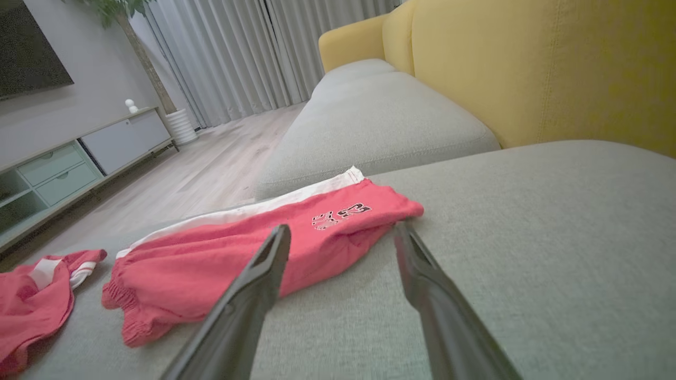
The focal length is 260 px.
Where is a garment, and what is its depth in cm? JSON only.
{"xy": [177, 268], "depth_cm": 22.4}
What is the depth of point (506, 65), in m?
0.49
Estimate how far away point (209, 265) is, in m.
0.22
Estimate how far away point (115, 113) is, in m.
2.42
